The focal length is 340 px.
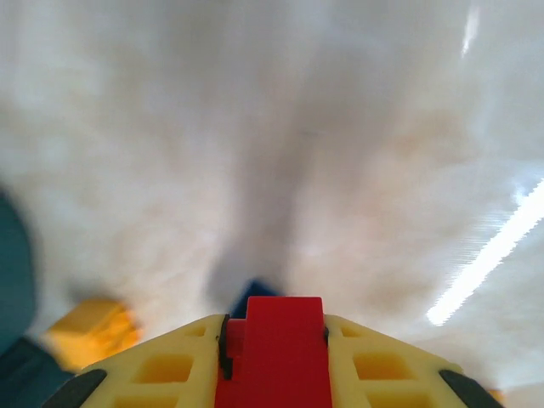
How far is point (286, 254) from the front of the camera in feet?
0.502

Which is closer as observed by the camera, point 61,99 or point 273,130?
point 273,130

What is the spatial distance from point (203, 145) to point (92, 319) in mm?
142

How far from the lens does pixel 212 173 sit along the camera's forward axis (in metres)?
0.148

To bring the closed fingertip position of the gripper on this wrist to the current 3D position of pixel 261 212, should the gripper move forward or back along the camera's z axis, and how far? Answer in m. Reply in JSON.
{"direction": "forward", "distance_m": 0.054}

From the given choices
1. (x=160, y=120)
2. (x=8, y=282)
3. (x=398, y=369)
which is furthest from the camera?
(x=8, y=282)

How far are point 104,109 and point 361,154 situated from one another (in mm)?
118

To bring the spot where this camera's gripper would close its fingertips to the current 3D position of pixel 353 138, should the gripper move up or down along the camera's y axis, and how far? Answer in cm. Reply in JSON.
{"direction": "up", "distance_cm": 6.0}

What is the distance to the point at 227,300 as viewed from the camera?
0.181 m

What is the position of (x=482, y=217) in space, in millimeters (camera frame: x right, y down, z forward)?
(73, 3, 115)

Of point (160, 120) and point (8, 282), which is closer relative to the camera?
point (160, 120)

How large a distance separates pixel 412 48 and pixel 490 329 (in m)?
0.112

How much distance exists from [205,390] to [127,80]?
131mm

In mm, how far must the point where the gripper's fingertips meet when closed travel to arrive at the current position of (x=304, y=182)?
62

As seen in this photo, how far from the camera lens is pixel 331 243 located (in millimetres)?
142

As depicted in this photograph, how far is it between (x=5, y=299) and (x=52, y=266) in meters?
0.032

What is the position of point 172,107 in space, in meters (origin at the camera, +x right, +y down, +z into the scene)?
(-0.042, -0.042, 0.140)

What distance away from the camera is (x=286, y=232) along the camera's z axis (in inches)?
5.81

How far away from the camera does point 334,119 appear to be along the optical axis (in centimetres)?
11.9

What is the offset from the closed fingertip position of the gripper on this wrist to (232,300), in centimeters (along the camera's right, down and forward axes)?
(-2.2, 1.5, 8.7)

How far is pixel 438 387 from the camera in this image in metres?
0.057

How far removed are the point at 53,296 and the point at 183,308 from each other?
123 mm

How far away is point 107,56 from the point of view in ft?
0.461

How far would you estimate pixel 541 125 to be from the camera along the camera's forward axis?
3.85 inches

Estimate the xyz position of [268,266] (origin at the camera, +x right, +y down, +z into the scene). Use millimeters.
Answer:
(-2, 28, 160)

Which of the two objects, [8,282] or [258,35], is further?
[8,282]

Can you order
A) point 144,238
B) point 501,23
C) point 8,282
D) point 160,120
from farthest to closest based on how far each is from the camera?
point 8,282, point 144,238, point 160,120, point 501,23
